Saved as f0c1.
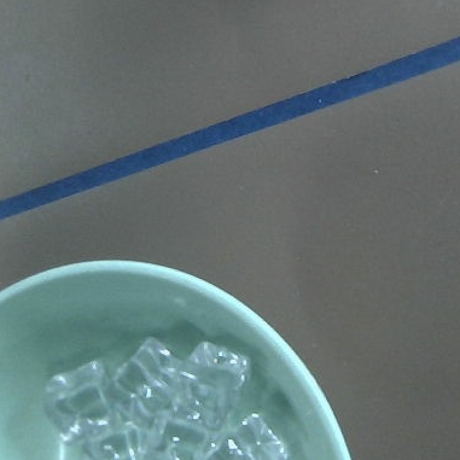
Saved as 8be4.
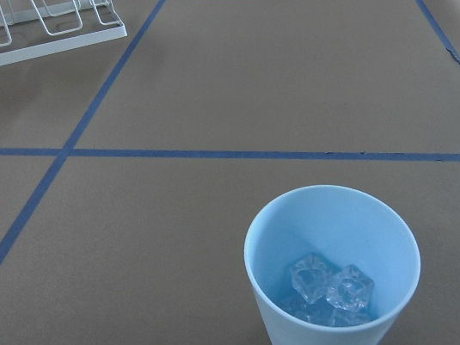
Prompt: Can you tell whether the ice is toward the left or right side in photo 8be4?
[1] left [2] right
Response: [2]

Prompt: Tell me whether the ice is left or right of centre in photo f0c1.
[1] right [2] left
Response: [2]

